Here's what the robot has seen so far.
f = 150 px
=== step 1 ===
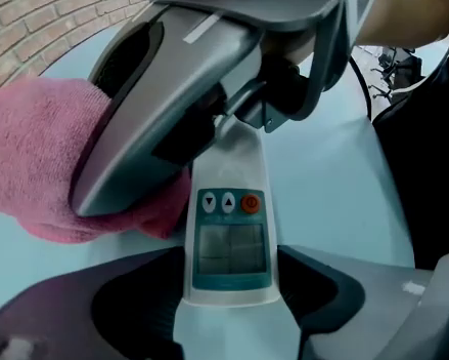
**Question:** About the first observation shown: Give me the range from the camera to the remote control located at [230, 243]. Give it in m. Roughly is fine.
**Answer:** About 0.07 metres.

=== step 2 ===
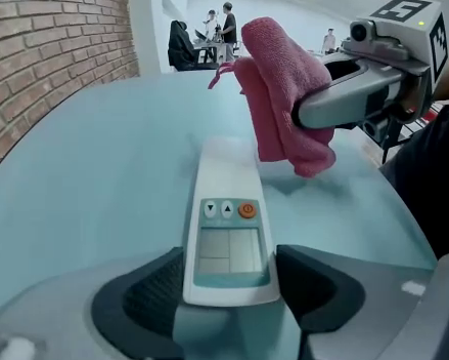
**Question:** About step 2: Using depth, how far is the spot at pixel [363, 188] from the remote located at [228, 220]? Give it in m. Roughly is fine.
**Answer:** Just about 0.16 metres.

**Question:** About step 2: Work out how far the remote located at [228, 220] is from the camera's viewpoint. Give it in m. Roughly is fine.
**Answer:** Roughly 0.10 metres.

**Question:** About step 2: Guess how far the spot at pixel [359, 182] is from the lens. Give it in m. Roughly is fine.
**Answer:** Depth: 0.15 metres.

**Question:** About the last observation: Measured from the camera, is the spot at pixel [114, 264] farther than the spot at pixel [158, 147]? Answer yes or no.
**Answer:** no

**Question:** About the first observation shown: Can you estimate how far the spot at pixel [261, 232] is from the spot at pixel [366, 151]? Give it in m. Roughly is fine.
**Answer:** About 0.20 metres, straight-line.

